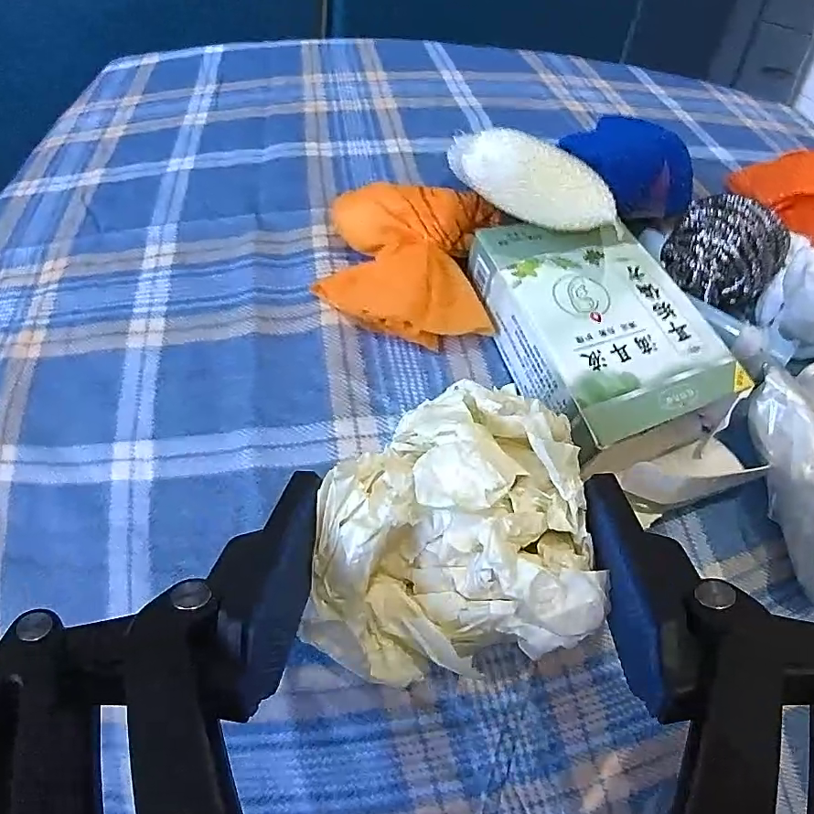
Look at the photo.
Say the blue cloth at (x=108, y=388) is blown leftward. Does it drift toward the middle or the edge of the image? the edge
Which way does the green box at (x=601, y=337) travel if it's shoved outward, away from the photo's middle, left or right? right
Sliding the camera sideways to get the green box at (x=601, y=337) out of the shot quickest, which way should it move, left or right? left
